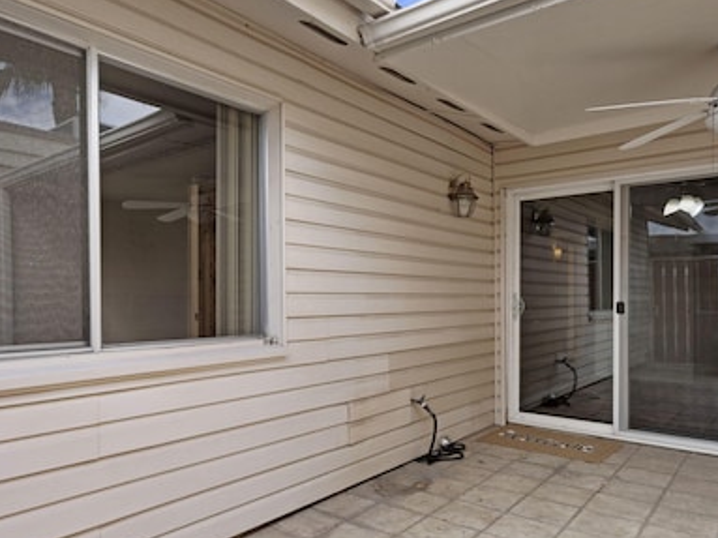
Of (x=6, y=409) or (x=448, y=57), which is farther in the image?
(x=448, y=57)

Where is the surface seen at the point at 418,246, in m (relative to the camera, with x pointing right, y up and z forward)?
(0.43, 0.15, 3.94)

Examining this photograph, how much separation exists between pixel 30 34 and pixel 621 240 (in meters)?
4.10

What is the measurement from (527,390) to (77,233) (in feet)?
13.2

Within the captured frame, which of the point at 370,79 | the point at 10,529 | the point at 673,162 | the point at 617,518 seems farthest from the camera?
the point at 673,162

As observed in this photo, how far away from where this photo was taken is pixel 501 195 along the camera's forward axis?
16.4 ft

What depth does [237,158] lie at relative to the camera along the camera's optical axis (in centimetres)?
281

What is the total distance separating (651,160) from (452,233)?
1572mm

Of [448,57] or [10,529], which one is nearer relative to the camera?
[10,529]

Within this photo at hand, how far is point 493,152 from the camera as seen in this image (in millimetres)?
5006

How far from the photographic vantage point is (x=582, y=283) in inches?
187

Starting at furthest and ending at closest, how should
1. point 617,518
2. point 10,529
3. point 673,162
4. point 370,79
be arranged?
point 673,162 → point 370,79 → point 617,518 → point 10,529

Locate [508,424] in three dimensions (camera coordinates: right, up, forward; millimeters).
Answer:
(1351, -1414, 4735)

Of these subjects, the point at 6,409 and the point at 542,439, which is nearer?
the point at 6,409

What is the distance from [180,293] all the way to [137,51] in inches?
41.0

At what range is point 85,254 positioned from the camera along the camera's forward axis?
6.87 feet

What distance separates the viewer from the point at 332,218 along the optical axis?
10.4 ft

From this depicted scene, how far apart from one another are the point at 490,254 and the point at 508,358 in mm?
969

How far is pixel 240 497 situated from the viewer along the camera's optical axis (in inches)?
99.8

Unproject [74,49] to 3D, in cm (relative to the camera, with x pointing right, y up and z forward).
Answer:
(-112, 85, 215)

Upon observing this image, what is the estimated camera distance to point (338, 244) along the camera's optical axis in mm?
3185

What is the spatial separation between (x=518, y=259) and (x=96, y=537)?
399 centimetres

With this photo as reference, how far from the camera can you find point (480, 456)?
3.82 m
